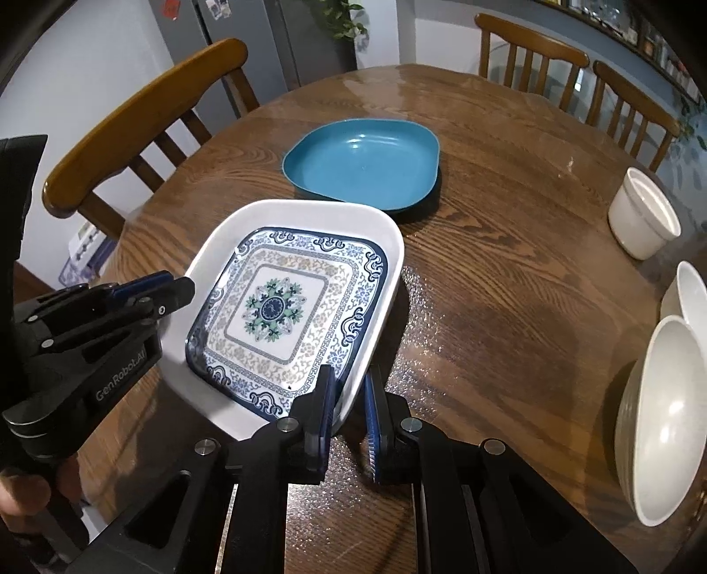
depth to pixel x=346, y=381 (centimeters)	12.7
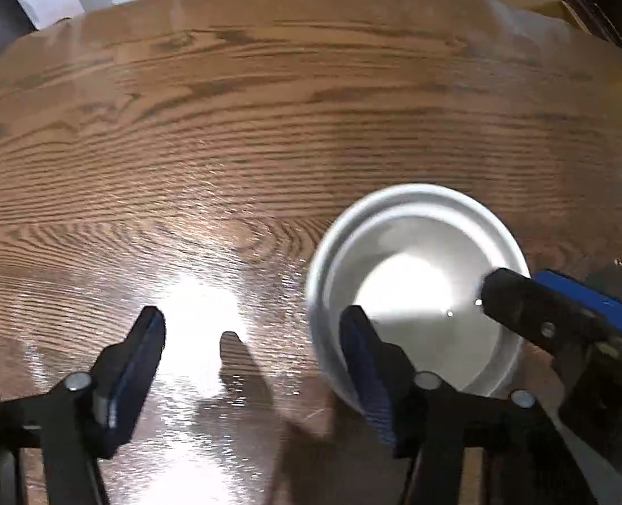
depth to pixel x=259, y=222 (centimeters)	17.9
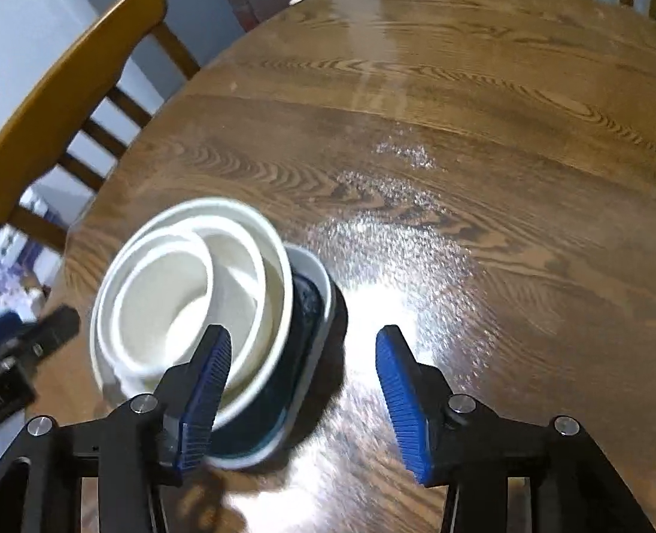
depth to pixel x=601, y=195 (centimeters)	20.9
